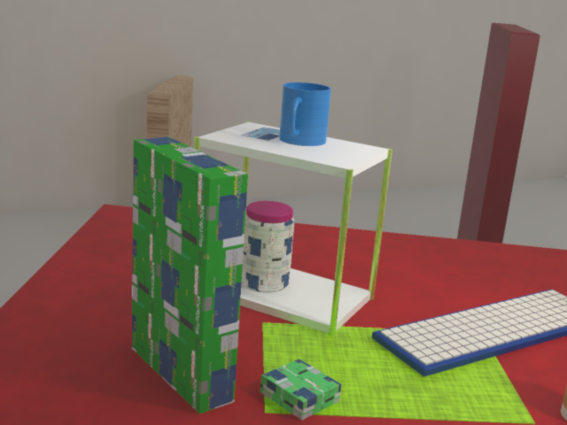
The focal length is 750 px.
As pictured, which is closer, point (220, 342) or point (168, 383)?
point (220, 342)

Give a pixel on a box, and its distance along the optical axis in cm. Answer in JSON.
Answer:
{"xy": [188, 268], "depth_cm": 96.8}

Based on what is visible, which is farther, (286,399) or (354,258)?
(354,258)

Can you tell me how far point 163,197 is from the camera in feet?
3.262

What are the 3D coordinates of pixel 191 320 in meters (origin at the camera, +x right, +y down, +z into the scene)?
(-0.120, 0.141, 0.981)

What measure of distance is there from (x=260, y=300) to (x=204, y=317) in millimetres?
355

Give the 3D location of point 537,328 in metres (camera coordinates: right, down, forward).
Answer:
(0.431, 0.196, 1.276)

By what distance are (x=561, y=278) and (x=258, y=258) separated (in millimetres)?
655

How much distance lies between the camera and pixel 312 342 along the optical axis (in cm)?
120.7

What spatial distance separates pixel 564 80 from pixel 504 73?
2695 millimetres

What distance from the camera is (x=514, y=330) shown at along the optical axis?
126.1 centimetres

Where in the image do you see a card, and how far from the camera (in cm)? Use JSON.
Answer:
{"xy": [263, 134], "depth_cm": 131.8}

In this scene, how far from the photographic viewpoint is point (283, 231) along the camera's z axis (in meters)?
1.299

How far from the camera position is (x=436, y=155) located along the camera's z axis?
4.374 metres

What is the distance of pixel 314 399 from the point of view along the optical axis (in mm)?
1010

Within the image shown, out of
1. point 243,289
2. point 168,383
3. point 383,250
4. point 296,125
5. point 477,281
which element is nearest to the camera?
point 168,383

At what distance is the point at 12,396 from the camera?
100.8cm

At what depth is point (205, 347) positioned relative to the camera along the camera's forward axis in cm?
97.0

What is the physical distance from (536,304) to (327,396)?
53.2 cm
